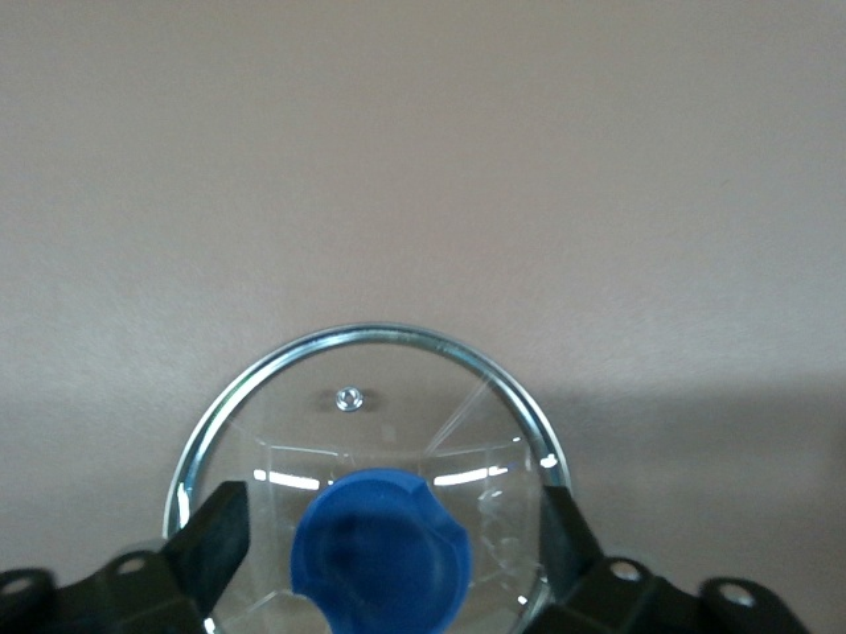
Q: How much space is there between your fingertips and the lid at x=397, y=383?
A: about 3.2 in
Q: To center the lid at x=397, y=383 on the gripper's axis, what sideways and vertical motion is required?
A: left 0.1 in and up 1.1 in
